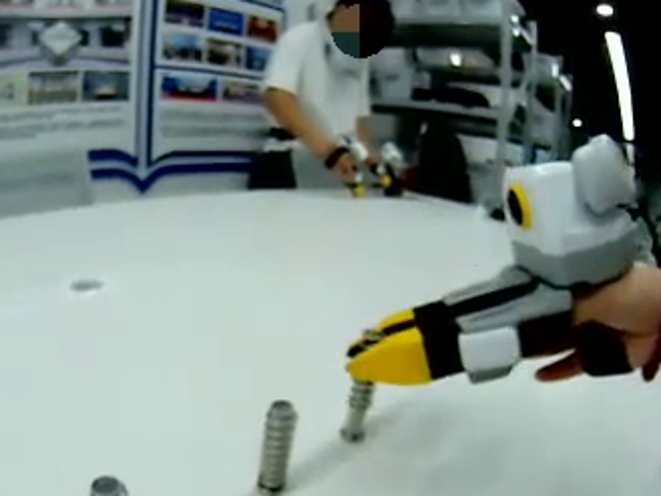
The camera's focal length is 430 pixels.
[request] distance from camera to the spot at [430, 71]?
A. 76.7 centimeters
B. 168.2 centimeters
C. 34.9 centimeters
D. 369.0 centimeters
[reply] D. 369.0 centimeters
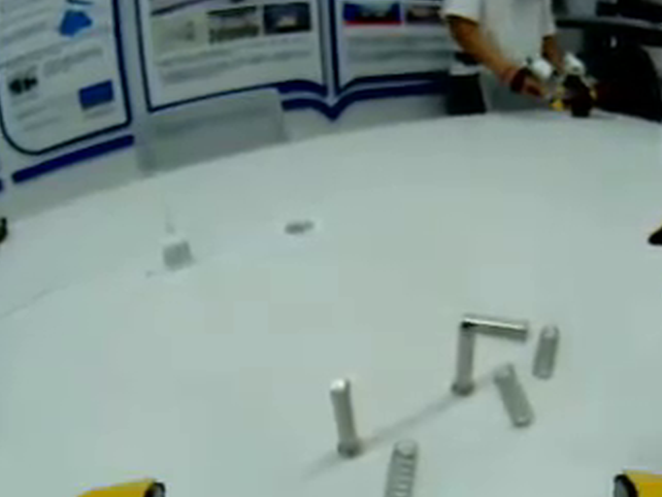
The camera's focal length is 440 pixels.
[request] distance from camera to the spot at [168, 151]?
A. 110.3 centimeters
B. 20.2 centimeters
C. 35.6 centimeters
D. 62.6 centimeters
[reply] A. 110.3 centimeters
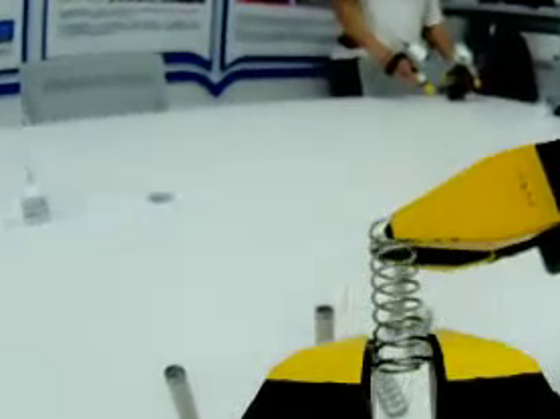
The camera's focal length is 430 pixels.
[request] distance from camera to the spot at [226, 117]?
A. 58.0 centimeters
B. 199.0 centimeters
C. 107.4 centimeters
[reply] C. 107.4 centimeters
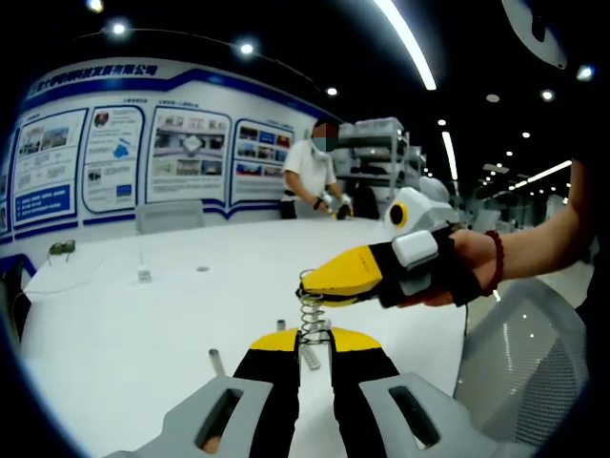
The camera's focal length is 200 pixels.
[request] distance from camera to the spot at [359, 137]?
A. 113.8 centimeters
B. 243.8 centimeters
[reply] B. 243.8 centimeters
